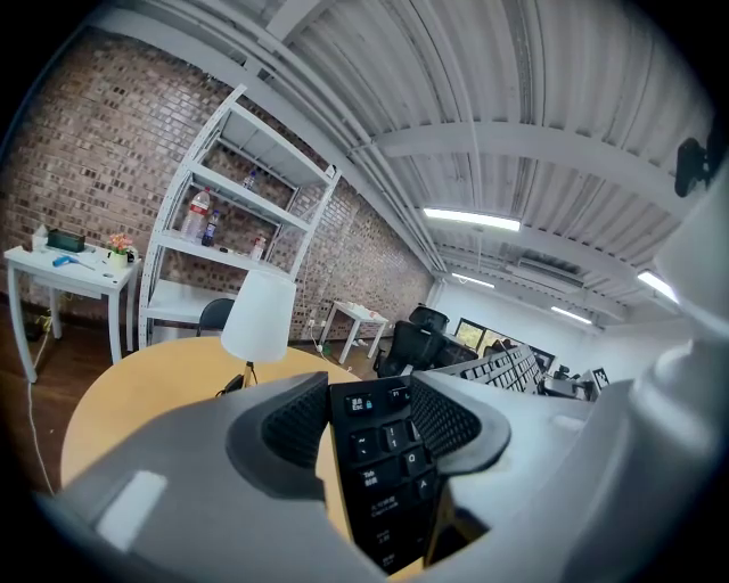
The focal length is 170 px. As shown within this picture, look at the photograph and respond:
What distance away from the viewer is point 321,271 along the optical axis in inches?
89.55

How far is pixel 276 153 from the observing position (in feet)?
3.273

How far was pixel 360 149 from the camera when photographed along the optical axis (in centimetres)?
161.0

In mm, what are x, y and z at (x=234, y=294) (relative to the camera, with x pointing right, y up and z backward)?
(-1339, -60, -1467)

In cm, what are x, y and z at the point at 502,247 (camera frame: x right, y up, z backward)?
(280.9, 84.7, -296.2)

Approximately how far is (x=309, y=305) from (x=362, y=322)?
4.557ft

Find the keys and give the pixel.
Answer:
(381,450)

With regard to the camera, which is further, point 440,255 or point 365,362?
point 440,255

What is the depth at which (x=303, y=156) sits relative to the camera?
3.278 ft

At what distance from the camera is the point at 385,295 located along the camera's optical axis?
12.304 ft

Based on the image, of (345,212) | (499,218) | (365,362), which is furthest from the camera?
(365,362)

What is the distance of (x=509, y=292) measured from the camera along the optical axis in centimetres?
394.8

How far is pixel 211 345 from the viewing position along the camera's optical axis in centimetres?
51.9

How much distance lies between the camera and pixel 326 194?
4.201 feet

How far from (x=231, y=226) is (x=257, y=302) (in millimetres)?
1537

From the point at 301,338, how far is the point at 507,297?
511.0 cm

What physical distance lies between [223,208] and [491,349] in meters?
3.793

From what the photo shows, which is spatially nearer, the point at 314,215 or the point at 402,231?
the point at 314,215
